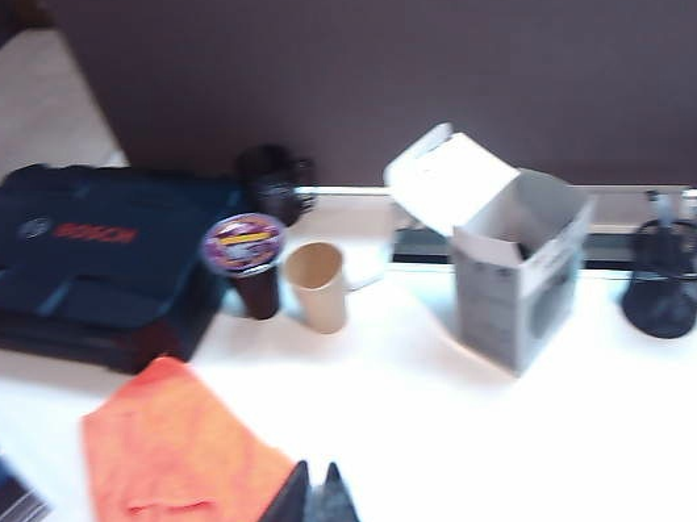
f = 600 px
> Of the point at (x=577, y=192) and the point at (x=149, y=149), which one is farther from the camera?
The point at (x=149, y=149).
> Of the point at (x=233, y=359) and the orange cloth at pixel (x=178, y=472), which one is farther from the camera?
The point at (x=233, y=359).
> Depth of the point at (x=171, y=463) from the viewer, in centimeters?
About 62.2 cm.
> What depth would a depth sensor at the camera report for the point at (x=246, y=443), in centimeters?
About 62.4 cm.
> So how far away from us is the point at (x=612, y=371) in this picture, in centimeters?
About 62.8 cm.
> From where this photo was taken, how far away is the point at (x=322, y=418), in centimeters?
About 64.2 cm.
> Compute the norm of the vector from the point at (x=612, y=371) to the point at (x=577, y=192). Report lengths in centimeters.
About 20.2 cm.
